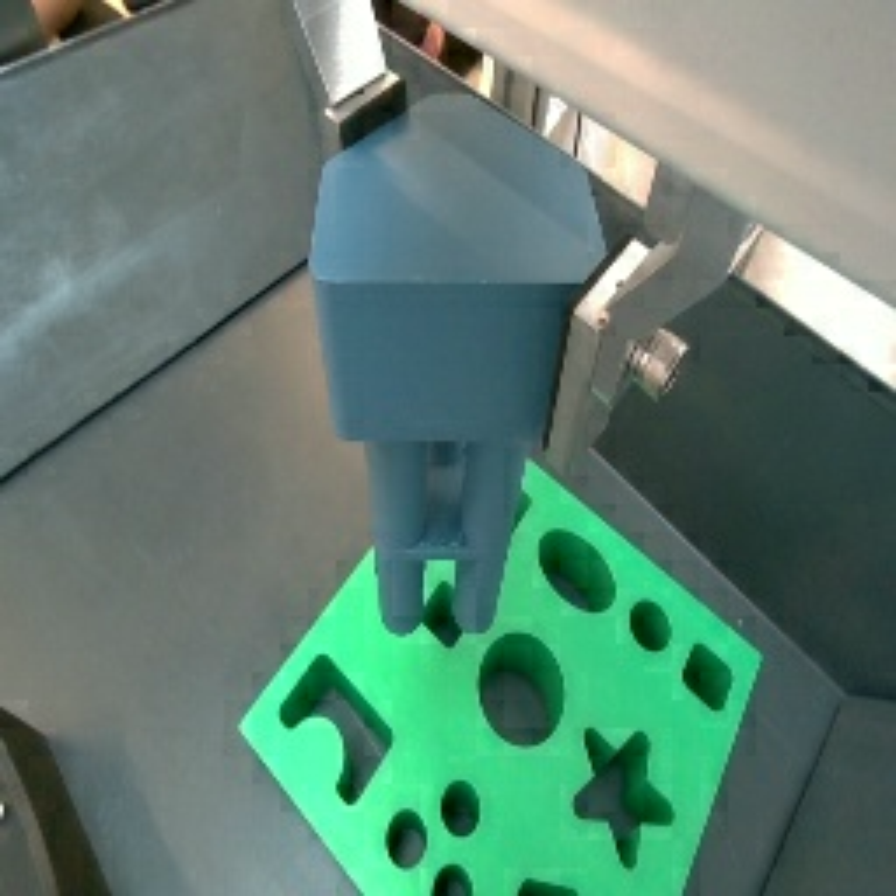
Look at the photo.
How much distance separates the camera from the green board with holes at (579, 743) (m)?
Approximately 0.320 metres.
